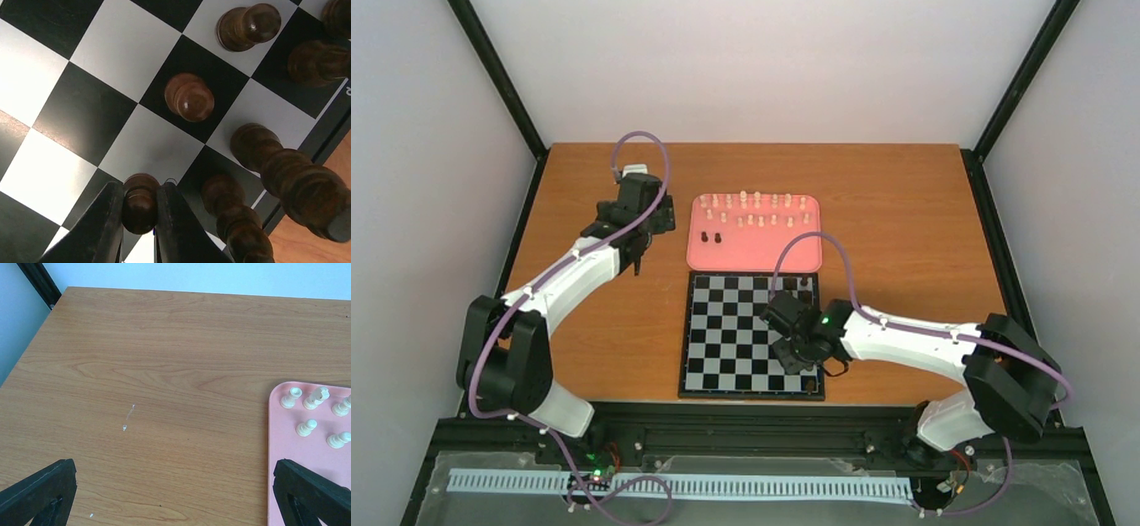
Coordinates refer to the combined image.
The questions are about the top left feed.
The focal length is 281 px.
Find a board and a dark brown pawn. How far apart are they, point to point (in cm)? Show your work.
Board: pixel (125, 43), depth ≈ 10.7 cm
Dark brown pawn: pixel (140, 199), depth ≈ 8.3 cm
Gap in the image plane ≈ 5.2 cm
Depth gap = 10.7 - 8.3 = 2.4 cm
Straight-line distance = √(gap in the image plane² + depth gap²) = √(5.2² + 2.4²) = 5.7 cm
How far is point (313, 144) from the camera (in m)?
0.112
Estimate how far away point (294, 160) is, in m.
0.077
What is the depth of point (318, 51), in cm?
9.5
